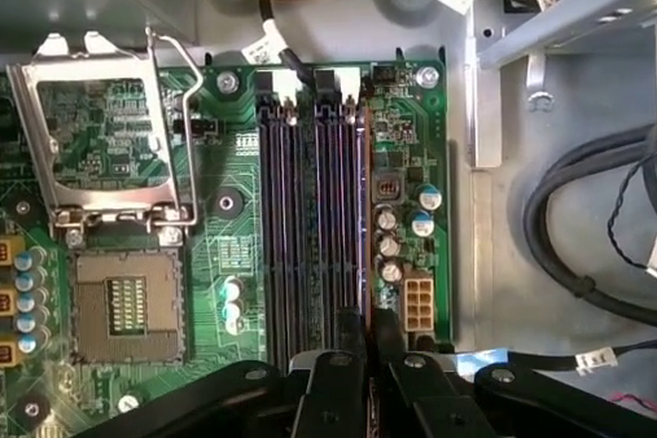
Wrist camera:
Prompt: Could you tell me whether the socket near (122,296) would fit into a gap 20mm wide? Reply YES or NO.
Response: NO

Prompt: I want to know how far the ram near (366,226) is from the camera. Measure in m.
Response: 0.178m

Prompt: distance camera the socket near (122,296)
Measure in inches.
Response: 7.3in

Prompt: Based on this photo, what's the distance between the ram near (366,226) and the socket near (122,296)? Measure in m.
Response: 0.093m

